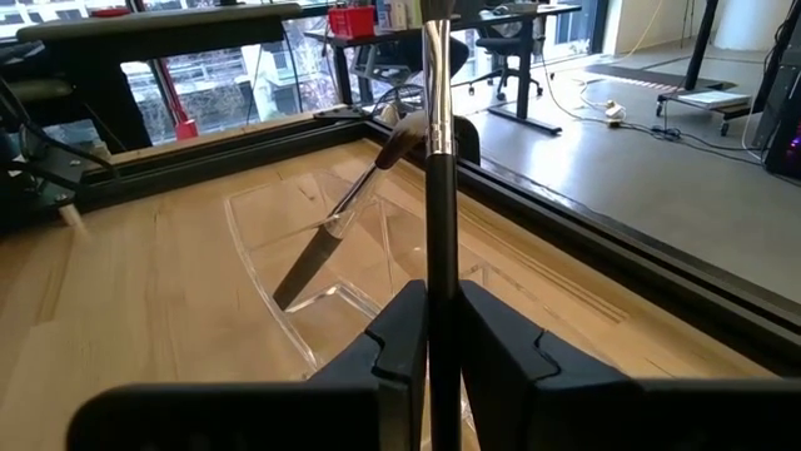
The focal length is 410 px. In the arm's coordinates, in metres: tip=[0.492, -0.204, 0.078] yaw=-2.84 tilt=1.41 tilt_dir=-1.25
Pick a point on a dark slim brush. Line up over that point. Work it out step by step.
Dark slim brush: pixel (437, 139)
Where the gripper would land: (447, 296)
Gap right in the picture ≈ 0.001 m
Gap up in the picture ≈ 0.012 m
Picture right, in the arm's axes = (cos(yaw), sin(yaw)) = (cos(-2.84), sin(-2.84)) = (-0.955, -0.297)
Picture up, in the arm's axes = (-sin(yaw), cos(yaw)) = (0.297, -0.955)
Move = gap right × picture right + gap up × picture up = 0.001 × (-0.955, -0.297) + 0.012 × (0.297, -0.955) = (0.003, -0.012) m
New position = tip + move = (0.492, -0.204) + (0.003, -0.012) = (0.495, -0.216) m
Distance to move = √(0.003² + (-0.012)²) = 0.012 m
Already lined up (within 0.02 m)? 0.012 < 0.02, so yes
